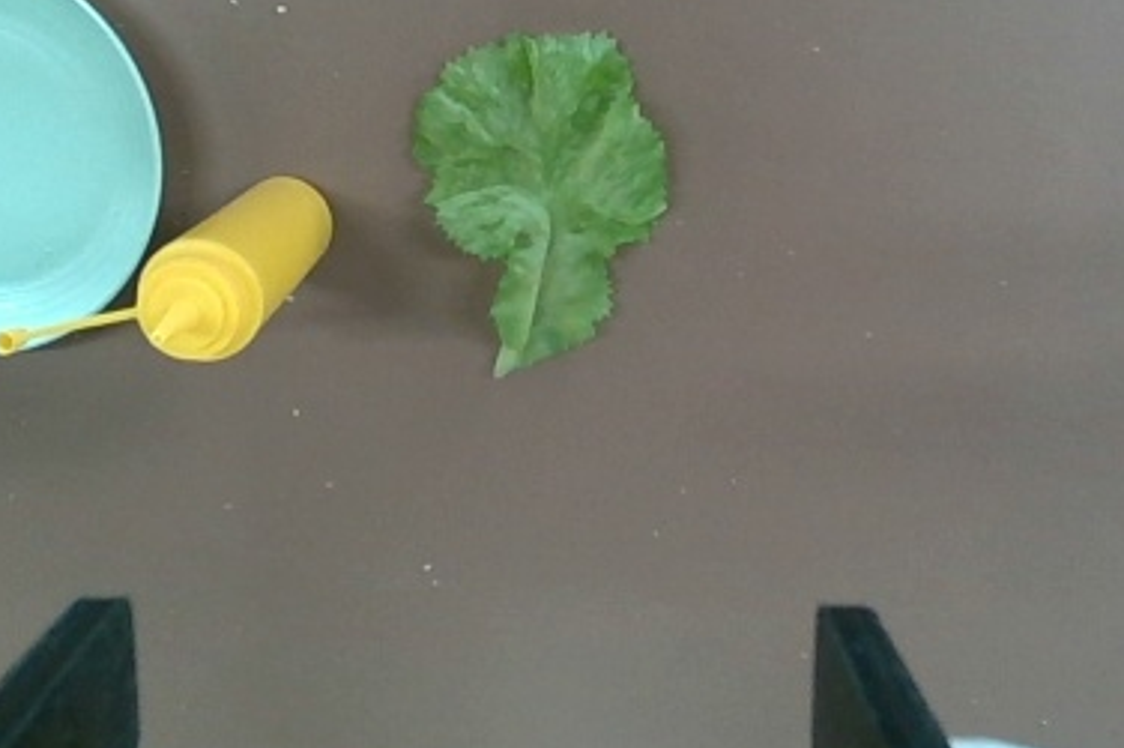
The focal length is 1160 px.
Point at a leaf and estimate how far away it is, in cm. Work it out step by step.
Pixel: (539, 148)
Opposite edges: (493, 47), (605, 318)
Size in the image = sqrt((605 - 493)^2 + (318 - 47)^2) = 293 px
Real size ≈ 14.1 cm
Distance from the camera = focal length * real size / size in the image = 1160 * 14.1 / 293 = 55.8 cm
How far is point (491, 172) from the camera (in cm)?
54.8
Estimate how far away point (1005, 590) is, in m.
0.599
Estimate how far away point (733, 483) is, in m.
0.590
